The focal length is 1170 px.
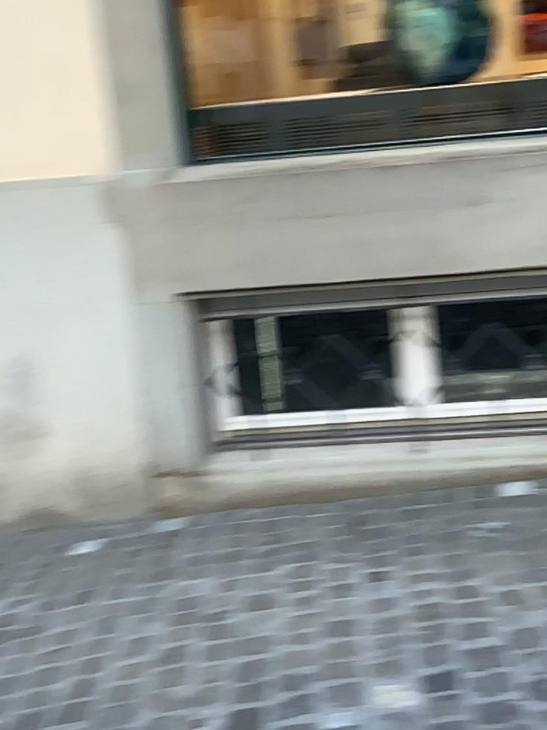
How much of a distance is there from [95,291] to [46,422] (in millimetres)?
489

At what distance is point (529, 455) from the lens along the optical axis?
153 inches

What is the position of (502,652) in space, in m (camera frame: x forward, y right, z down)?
(2.75, 0.53, 0.67)

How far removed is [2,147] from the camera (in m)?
3.83

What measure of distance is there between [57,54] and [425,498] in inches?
73.1

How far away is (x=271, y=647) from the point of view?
2.99 metres

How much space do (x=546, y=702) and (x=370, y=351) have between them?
69.4 inches

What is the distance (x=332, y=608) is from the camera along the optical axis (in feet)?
10.3

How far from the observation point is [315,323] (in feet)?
13.5

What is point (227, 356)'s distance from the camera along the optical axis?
411 cm

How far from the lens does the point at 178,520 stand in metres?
3.97

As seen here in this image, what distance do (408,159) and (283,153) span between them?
495 mm

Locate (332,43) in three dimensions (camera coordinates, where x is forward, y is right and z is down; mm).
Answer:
(4002, 202, -1125)

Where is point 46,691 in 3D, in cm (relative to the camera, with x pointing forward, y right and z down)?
(298, -55, 79)

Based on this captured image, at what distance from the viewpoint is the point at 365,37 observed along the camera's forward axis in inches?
157

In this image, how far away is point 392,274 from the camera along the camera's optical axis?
3778 millimetres
